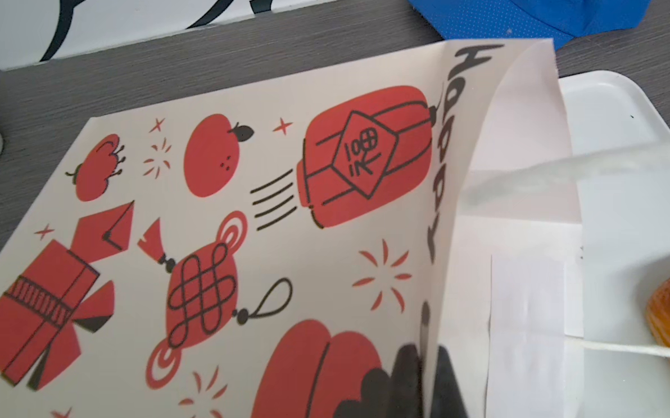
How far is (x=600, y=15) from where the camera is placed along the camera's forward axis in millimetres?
321

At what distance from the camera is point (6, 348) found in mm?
202

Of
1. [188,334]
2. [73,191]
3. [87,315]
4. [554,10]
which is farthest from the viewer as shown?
[554,10]

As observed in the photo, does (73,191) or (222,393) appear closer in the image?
(222,393)

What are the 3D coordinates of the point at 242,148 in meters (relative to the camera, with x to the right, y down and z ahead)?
(-0.040, -0.027, 0.184)

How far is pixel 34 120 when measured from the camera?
405 millimetres

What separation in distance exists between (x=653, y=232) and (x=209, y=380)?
31.6cm

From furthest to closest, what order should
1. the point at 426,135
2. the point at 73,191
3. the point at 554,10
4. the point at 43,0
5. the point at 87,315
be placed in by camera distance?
the point at 43,0 > the point at 554,10 > the point at 73,191 > the point at 87,315 > the point at 426,135

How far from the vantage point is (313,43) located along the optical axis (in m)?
0.397

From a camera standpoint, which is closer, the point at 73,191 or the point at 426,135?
the point at 426,135

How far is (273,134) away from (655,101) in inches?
14.54

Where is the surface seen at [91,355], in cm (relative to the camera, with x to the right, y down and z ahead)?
(-9.1, 5.2, 18.2)

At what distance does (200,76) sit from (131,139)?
20.0cm

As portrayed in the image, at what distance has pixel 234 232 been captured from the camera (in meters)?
0.171

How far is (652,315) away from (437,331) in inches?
10.22

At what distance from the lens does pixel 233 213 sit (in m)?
0.174

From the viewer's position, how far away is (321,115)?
0.540 ft

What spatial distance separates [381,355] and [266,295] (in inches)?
2.06

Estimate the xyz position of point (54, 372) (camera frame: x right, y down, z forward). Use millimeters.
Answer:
(-106, 58, 187)

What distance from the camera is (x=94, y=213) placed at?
0.214m

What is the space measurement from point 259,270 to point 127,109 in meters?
0.310

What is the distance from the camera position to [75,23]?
438 mm

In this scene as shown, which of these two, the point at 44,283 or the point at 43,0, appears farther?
the point at 43,0
